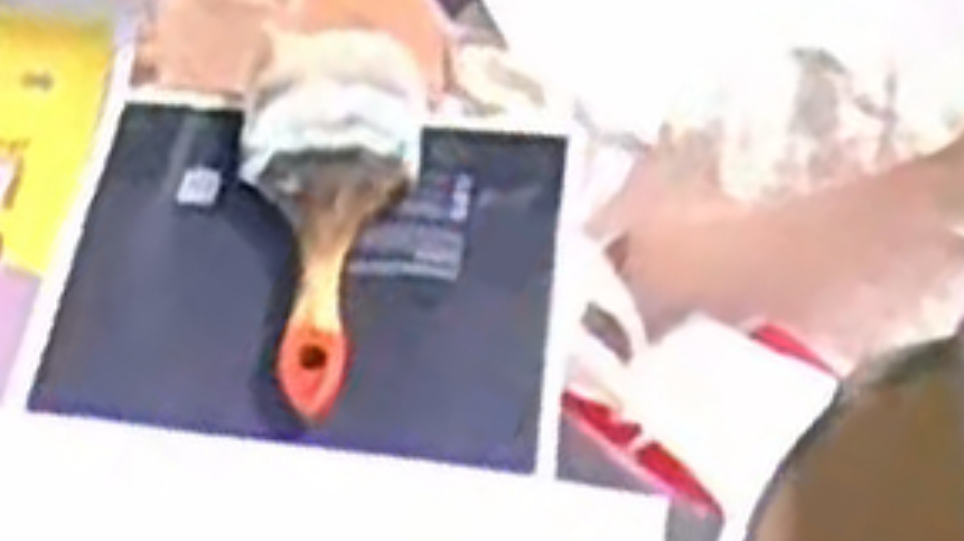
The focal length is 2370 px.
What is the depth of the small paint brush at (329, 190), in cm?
98.1
